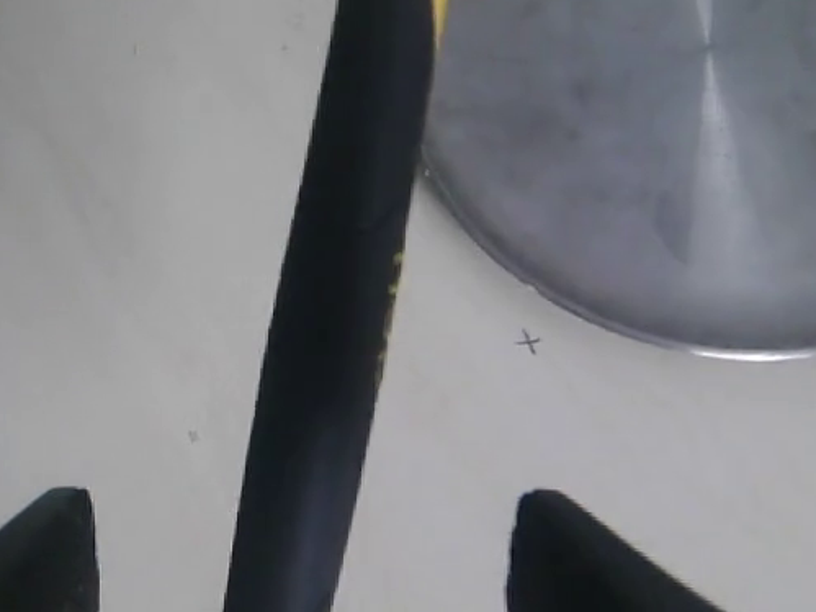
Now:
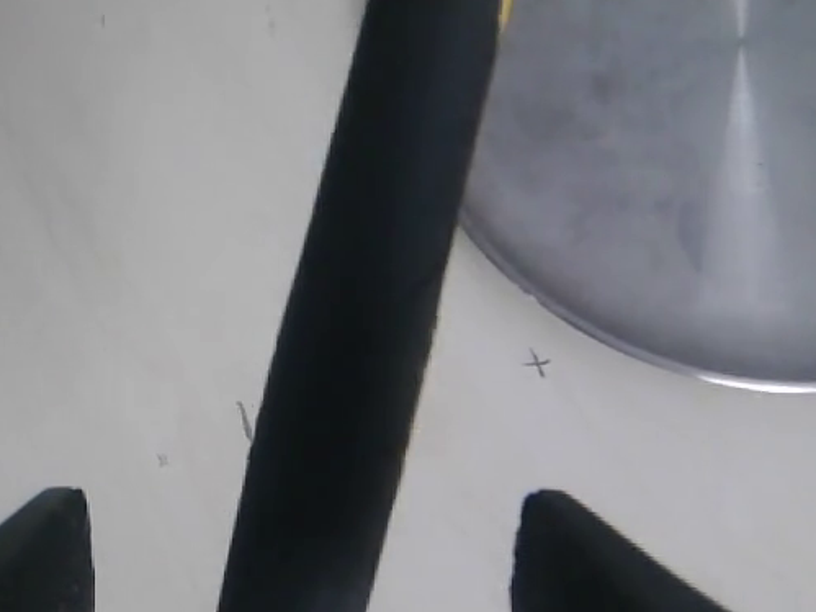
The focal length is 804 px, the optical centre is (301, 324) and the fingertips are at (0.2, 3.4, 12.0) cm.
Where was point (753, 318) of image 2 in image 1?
[734, 296]
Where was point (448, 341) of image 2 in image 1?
[441, 320]
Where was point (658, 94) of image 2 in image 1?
[633, 97]
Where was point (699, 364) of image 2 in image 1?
[685, 338]
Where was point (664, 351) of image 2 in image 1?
[650, 327]
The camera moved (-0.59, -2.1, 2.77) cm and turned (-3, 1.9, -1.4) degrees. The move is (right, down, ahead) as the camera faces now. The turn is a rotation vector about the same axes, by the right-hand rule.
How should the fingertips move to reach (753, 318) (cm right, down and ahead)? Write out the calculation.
In image 1: (734, 296)
Lens distortion: small
Without the rotation = (734, 296) rotated by (3, -1.9, 1.4) degrees = (702, 265)
Parallax in y = 265 − 318 = -53 px
Pixels from centre = 265 − 324 = -59 px
Depth = (focal length × move down − pixels from centre × move ahead) ÷ parallax = (804 × (-2.1) − (-59) × 2.77) ÷ (-53) = (-1688.4 − (-163.43)) ÷ (-53) = -1524.97 ÷ (-53) = 28.8 cm
Right of the camera ≈ 15.9 cm
Down from the camera ≈ -0.2 cm
From the fingertips = (right, down, depth) − fingertips = (15.9, -0.2, 28.8) − (0.2, 3.4, 12.0) = (15.7, -3.6, 16.8) cm
Between the fingers? no
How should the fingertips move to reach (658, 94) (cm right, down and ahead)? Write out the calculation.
In image 1: (633, 97)
Lens distortion: small
Without the rotation = (633, 97) rotated by (3, -1.9, 1.4) degrees = (613, 62)
Parallax in x = 613 − 658 = -45 px
Pixels from centre = 613 − 301 = 312 px
Depth = (focal length × move right − pixels from centre × move ahead) ÷ parallax = (804 × (-0.59) − 312 × 2.77) ÷ (-45) = (-474.36 − 864.24) ÷ (-45) = -1338.6 ÷ (-45) = 29.7 cm
Right of the camera ≈ 13.1 cm
Down from the camera ≈ -8.4 cm
From the fingertips = (right, down, depth) − fingertips = (13.1, -8.4, 29.7) − (0.2, 3.4, 12.0) = (12.9, -11.8, 17.7) cm
Between the fingers? no
